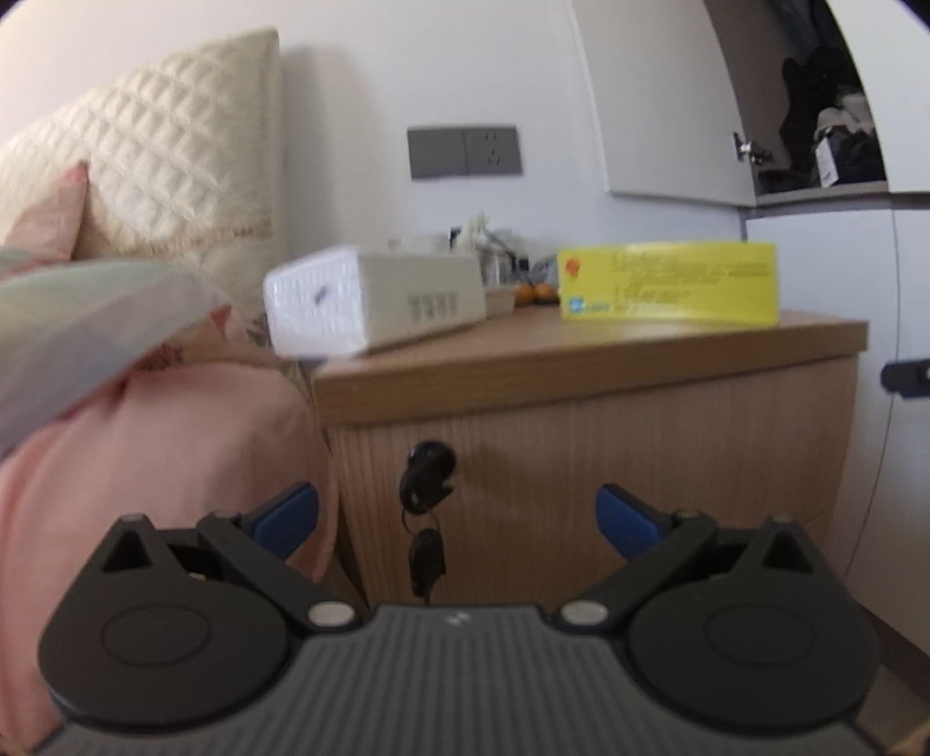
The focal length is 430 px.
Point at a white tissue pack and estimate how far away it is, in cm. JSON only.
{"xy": [340, 300], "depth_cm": 22.1}
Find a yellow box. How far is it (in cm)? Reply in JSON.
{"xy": [689, 279], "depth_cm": 24.8}
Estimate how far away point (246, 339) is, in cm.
47.1
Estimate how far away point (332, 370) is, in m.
0.192
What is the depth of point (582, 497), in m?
0.224
